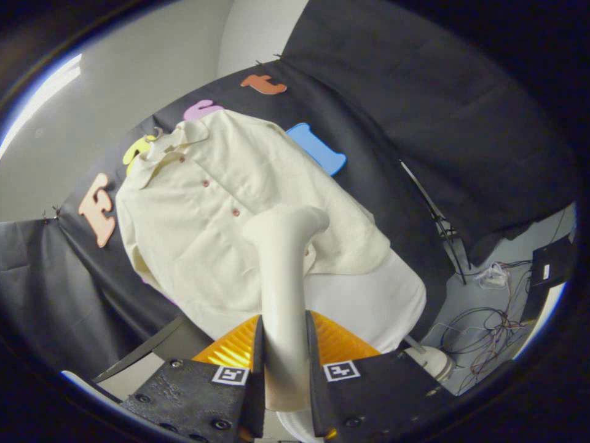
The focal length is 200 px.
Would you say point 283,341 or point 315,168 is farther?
point 315,168

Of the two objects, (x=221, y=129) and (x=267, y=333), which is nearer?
(x=267, y=333)

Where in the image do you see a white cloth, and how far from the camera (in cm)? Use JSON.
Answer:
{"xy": [374, 301], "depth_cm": 32.7}

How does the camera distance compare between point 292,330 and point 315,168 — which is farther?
point 315,168

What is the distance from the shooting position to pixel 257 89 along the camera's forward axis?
856 millimetres

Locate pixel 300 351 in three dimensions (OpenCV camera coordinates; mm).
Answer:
(4, 93, 102)

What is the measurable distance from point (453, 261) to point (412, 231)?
0.47 meters

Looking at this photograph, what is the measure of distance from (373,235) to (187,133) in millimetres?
488

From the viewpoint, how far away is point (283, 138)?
41.8cm

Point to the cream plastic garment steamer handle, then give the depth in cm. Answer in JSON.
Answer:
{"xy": [283, 295], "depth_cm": 12.9}

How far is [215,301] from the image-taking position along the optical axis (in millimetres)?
308

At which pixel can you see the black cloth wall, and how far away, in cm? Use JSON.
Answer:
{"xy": [412, 122], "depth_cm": 69.4}

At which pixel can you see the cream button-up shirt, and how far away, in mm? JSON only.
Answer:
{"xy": [208, 215], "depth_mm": 352}

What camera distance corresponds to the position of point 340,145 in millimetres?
813

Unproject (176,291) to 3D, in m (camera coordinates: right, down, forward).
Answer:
(-0.219, 0.147, 0.307)

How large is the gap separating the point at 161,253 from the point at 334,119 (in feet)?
2.98

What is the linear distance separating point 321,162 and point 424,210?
22.96 inches

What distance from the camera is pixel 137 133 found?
711mm

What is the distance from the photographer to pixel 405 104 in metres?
0.66

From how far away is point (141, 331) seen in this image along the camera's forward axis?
49.5 centimetres

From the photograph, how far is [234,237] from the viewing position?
0.34 m
